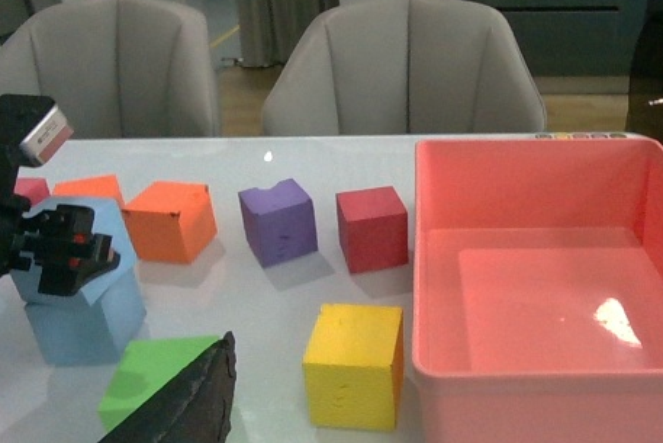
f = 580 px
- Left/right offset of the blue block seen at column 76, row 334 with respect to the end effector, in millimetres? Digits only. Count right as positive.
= -264
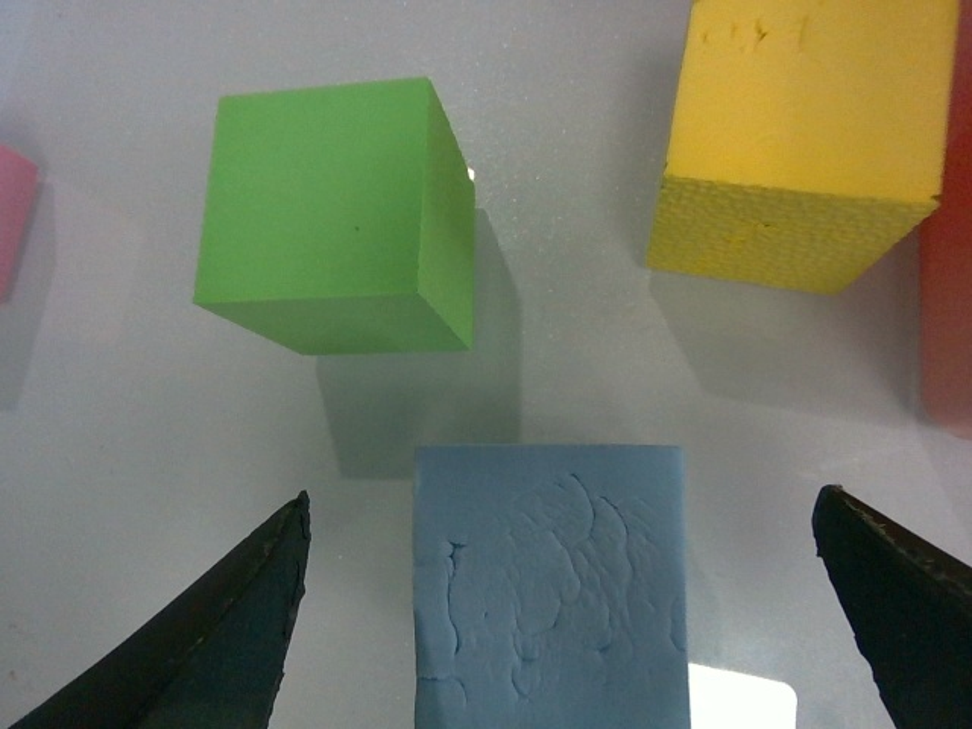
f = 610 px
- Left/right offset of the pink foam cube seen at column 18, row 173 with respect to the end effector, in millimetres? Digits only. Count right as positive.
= -200
